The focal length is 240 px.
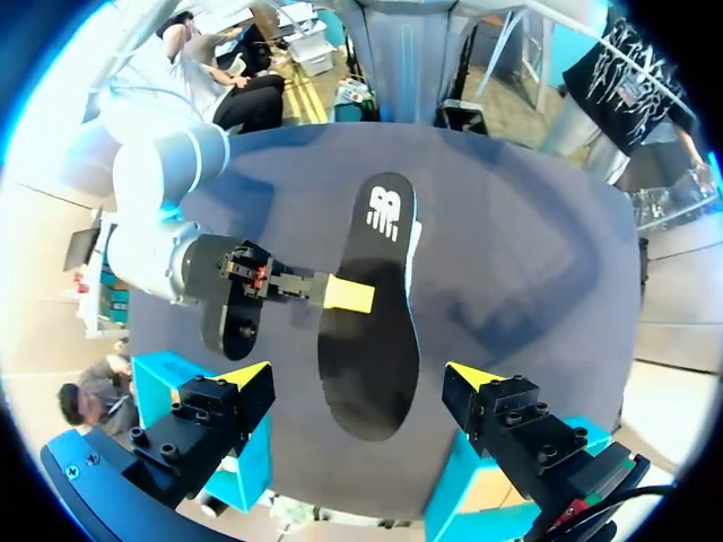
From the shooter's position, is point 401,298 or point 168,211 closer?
point 401,298

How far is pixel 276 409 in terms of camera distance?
44.3cm

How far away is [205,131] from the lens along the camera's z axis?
0.227 meters

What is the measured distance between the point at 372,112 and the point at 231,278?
1.152m

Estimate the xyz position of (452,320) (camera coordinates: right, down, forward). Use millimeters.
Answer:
(171, 80, 411)

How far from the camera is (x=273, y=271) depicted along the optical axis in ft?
0.635

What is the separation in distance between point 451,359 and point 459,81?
1342 mm

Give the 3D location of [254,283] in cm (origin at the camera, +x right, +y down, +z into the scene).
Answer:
(-8.8, 0.6, 18.8)

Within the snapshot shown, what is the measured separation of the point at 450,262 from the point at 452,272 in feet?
0.064

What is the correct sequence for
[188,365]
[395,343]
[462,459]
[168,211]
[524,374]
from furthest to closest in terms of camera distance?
[188,365] > [524,374] > [462,459] > [168,211] > [395,343]

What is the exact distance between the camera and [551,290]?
1.252ft

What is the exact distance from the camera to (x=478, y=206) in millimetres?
424

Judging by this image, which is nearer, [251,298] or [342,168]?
[251,298]

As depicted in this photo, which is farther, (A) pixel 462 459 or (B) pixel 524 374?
(B) pixel 524 374

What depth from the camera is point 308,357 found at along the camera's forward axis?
0.444 meters

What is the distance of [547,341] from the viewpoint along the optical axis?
37.2 cm

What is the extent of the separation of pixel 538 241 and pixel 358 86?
1093 mm

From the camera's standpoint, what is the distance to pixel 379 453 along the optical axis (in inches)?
15.72

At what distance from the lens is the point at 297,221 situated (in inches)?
18.76

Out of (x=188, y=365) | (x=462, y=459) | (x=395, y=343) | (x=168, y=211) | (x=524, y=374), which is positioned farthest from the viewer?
(x=188, y=365)

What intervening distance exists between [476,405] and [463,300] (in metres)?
0.374

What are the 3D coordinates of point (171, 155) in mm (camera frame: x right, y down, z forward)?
(-215, -138, 182)

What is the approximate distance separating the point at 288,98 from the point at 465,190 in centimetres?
177.6
